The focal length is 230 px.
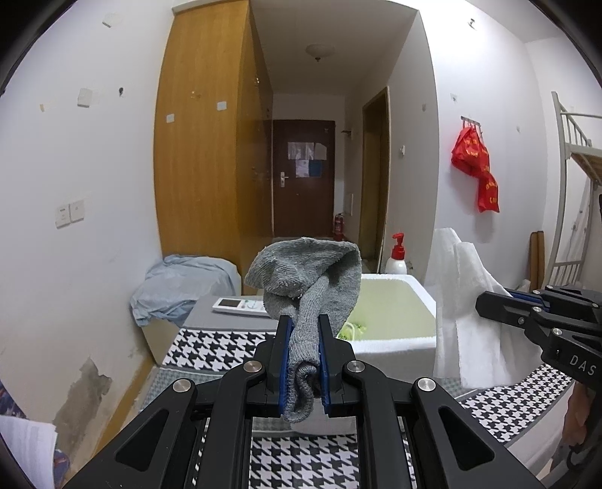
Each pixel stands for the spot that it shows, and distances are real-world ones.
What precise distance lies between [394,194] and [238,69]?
1.630m

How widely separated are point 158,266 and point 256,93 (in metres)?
1.739

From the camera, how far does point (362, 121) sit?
8.306ft

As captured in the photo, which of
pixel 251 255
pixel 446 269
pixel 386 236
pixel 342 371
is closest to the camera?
pixel 342 371

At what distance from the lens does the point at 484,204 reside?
3.987 ft

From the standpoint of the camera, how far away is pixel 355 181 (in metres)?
3.035

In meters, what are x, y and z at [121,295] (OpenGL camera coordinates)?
(-0.960, -0.180, -0.943)

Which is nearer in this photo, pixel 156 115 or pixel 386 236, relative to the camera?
pixel 156 115

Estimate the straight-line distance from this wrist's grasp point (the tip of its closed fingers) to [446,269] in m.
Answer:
0.113

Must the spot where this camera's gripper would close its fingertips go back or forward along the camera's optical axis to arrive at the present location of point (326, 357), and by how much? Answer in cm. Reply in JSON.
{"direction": "back", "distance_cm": 4.6}

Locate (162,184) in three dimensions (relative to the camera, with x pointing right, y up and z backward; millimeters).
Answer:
(-918, 507, -1257)

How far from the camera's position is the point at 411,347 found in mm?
181

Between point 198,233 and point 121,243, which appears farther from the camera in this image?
point 198,233

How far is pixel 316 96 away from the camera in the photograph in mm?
3201

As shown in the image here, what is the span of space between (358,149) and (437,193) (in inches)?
73.67

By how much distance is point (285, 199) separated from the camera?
3.808 metres

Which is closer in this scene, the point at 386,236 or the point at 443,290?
the point at 443,290

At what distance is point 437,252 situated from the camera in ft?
0.527

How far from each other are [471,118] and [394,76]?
898 millimetres

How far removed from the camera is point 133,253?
1068 millimetres

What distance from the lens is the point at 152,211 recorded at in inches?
49.65

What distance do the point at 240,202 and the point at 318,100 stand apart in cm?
302.1

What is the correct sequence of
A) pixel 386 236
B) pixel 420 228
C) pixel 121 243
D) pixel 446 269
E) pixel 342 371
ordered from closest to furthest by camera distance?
pixel 342 371, pixel 446 269, pixel 121 243, pixel 420 228, pixel 386 236

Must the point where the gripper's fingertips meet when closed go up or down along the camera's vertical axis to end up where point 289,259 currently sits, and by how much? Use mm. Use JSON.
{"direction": "up", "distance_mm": 36}

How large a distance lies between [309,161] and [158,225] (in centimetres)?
288.1

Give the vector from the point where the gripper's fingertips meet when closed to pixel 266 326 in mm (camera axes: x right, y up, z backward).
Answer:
(-76, -103, -349)

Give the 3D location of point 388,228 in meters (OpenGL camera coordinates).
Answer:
(0.819, 0.324, -2.108)
